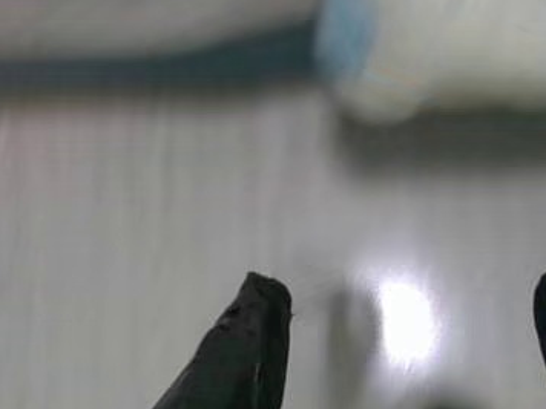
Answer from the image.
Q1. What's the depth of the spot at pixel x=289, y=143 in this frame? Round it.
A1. 66 cm

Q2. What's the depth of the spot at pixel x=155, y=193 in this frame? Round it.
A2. 68 cm

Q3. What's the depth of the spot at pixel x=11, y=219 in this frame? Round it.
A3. 72 cm

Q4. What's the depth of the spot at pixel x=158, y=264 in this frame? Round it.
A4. 67 cm

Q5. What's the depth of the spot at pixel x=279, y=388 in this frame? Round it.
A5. 9 cm

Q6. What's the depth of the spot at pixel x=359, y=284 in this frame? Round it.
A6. 63 cm

